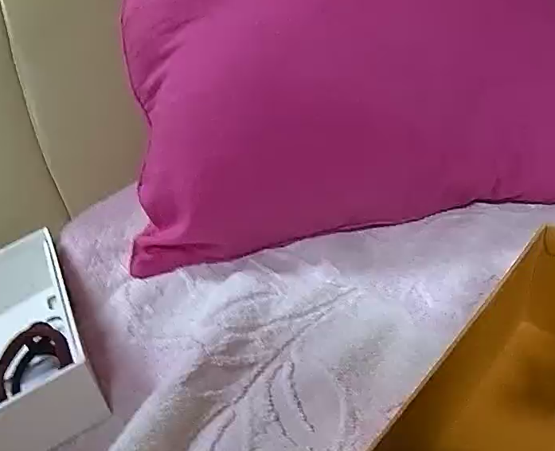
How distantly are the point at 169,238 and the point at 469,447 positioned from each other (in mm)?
199

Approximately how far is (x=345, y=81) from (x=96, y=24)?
204 mm

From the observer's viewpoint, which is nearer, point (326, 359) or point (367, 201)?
point (326, 359)

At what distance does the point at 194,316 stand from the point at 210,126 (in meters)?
0.100

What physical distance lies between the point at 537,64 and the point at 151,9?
0.839 feet

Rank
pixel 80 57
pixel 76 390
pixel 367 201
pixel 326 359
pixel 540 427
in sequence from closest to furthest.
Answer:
pixel 540 427 < pixel 76 390 < pixel 326 359 < pixel 367 201 < pixel 80 57

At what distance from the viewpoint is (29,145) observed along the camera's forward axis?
313 millimetres

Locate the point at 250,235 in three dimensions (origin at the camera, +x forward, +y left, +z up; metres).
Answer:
(0.286, 0.016, -0.005)

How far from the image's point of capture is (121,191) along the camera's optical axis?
13.46 inches

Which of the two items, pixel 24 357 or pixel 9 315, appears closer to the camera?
pixel 24 357

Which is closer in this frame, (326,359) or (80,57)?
(326,359)

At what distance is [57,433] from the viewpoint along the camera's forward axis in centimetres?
20.3

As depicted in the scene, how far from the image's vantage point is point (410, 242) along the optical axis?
29.5 cm

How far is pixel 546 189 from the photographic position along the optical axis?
12.31 inches

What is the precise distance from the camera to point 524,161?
0.985 feet

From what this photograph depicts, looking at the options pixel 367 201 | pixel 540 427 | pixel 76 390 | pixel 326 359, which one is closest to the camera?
pixel 540 427

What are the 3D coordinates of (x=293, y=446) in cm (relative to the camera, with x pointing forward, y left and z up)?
(18.5, -0.4, -8.9)

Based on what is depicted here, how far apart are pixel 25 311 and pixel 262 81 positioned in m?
0.194

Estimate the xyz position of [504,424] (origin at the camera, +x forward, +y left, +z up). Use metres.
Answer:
(0.171, -0.091, -0.079)

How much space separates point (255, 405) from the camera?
0.667ft

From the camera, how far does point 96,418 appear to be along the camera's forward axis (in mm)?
211

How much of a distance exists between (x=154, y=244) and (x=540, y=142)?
0.259 m

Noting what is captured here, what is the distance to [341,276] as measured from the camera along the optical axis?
0.271 m
